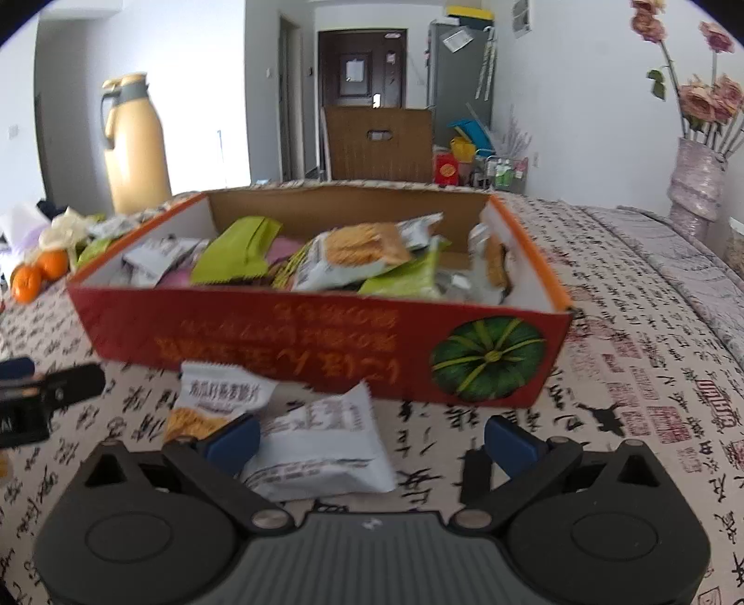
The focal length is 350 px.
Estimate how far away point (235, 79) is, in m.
1.97
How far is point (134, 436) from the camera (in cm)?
16.4
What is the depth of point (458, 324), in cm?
15.6
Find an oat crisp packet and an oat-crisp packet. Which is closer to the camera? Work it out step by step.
Oat crisp packet: at (215, 395), depth ≈ 17.0 cm
Oat-crisp packet: at (357, 252), depth ≈ 20.8 cm
Depths: 17.0 < 20.8
Closer to the camera: oat crisp packet
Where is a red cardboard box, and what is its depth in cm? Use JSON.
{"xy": [414, 349], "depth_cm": 16.9}
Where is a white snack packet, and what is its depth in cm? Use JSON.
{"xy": [324, 448], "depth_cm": 14.6}
